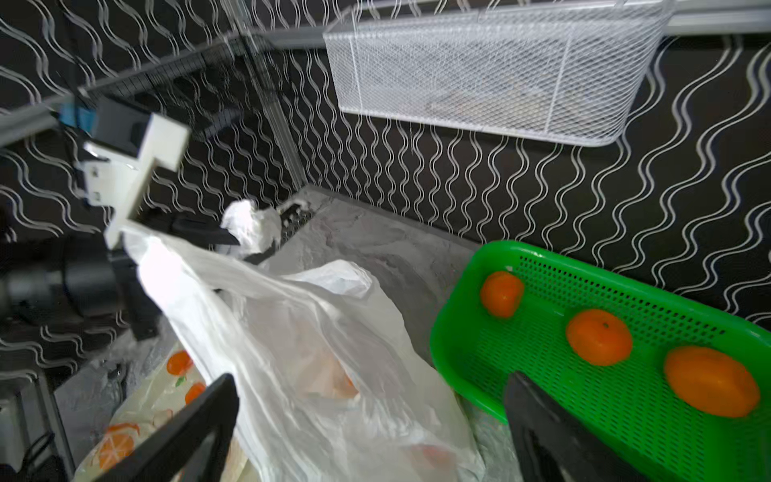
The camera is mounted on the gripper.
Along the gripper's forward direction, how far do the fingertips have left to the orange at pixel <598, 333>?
Looks like 232 millimeters.
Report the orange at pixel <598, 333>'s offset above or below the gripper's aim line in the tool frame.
Move the gripper 207 millimeters down.
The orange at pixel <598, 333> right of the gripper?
Yes
